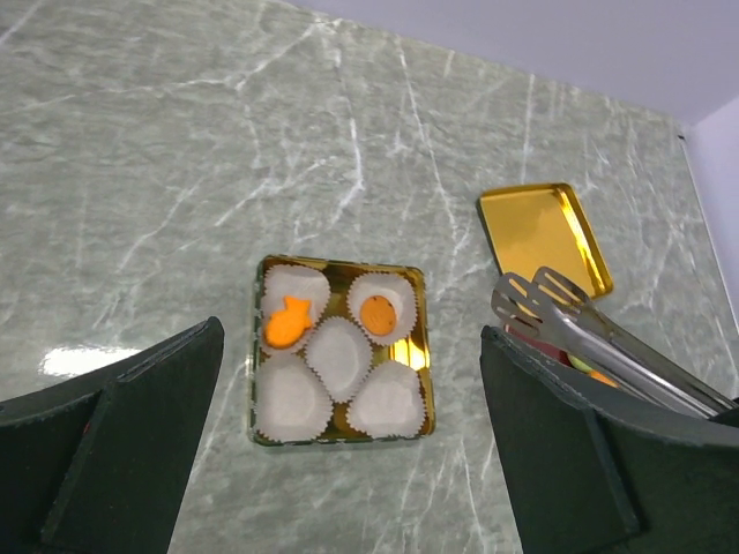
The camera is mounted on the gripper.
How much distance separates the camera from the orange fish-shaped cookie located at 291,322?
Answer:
17.3 inches
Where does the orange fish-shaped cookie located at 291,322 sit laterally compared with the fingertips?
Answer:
2.8 inches left
